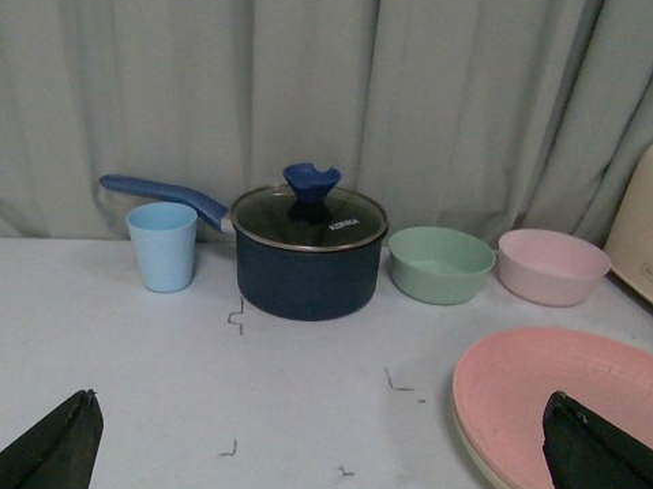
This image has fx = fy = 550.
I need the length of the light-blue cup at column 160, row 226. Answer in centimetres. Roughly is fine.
10 cm
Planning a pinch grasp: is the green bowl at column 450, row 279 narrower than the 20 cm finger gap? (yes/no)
yes
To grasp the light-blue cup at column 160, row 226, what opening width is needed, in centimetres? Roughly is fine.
6 cm
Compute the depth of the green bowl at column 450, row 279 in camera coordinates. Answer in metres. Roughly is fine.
0.58 m
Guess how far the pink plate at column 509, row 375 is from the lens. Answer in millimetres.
480 mm
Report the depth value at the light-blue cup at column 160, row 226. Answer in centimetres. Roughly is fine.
63 cm
